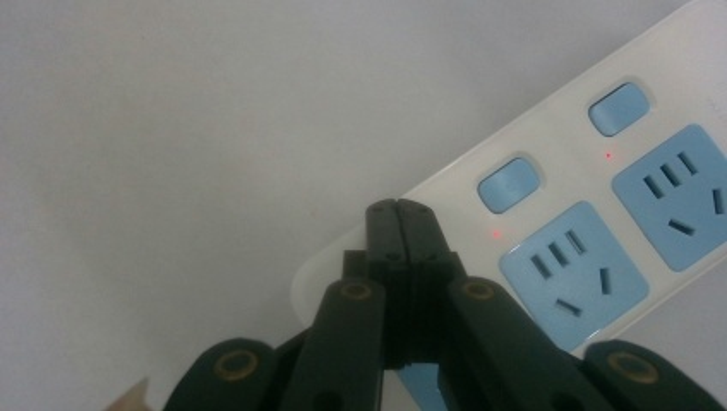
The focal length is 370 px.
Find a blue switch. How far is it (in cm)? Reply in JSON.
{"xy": [510, 182], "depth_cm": 11.2}
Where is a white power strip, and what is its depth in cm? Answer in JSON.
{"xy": [590, 206], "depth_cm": 11.1}
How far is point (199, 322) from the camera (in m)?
0.14
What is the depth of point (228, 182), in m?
0.14
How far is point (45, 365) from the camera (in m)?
0.14
